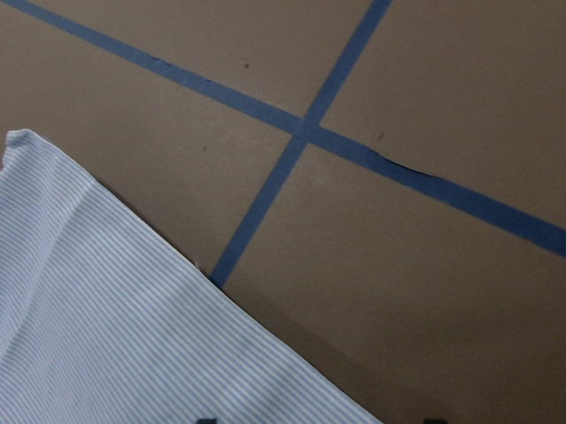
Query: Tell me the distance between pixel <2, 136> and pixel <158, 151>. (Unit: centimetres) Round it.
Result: 16 centimetres.
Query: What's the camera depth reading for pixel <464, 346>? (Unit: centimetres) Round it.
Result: 16 centimetres.
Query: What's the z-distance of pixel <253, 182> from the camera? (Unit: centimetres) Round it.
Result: 22 centimetres.
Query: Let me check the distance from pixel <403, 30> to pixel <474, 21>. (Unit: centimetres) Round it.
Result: 3 centimetres.
